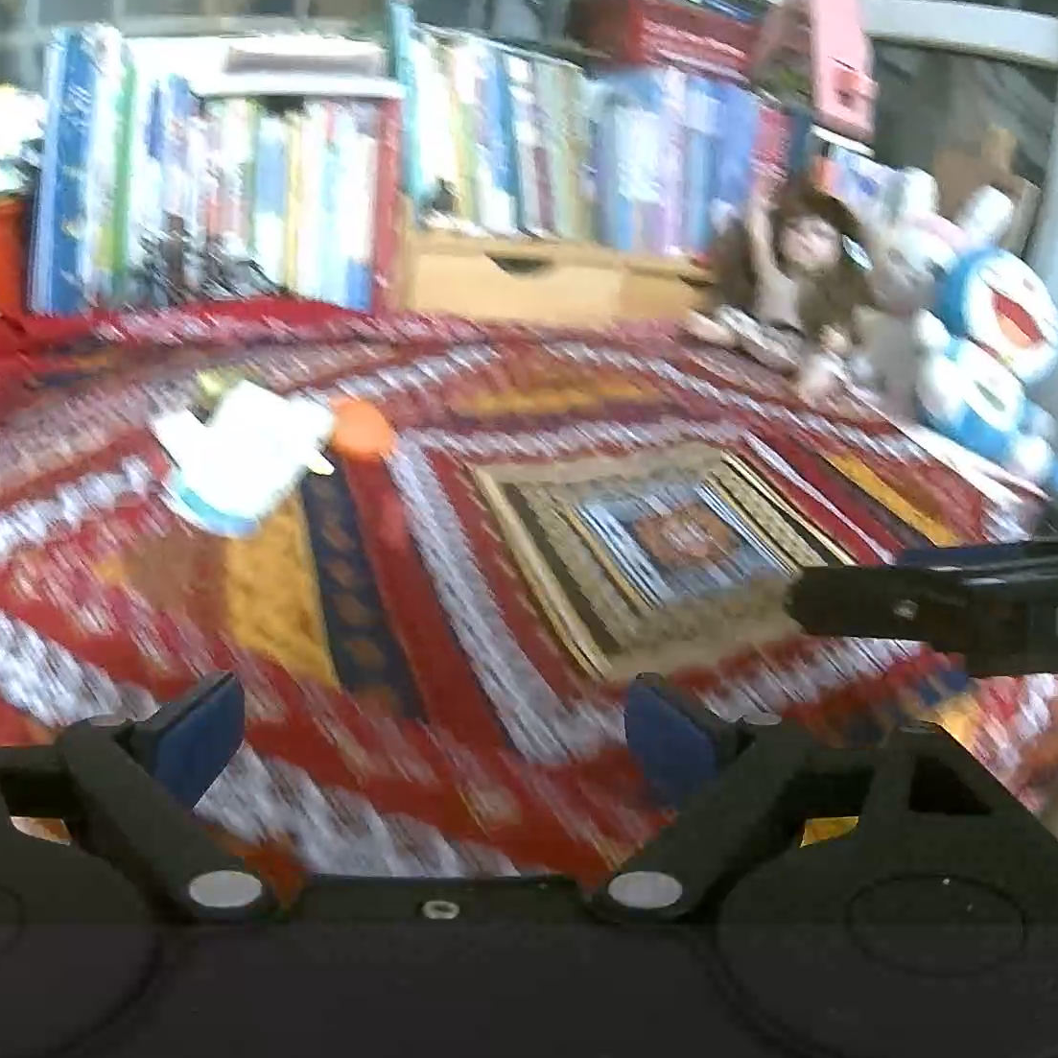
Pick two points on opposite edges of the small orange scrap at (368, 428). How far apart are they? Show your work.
Physical span ~ 4.0 cm
Opposite edges: (332, 428), (394, 429)
Apparent span = sqrt((394 - 332)**2 + (429 - 428)**2) = 62 px
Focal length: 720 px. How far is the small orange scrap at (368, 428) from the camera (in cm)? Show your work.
Distance = focal length * physical span / apparent span = 720 * 4.0 / 62 = 46.5 cm
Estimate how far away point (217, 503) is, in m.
0.364
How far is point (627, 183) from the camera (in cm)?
72.1
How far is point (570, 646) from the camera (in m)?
0.313
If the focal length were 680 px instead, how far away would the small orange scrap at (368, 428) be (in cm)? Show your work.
Distance = focal length * physical span / apparent span = 680 * 4.0 / 62 = 43.9 cm
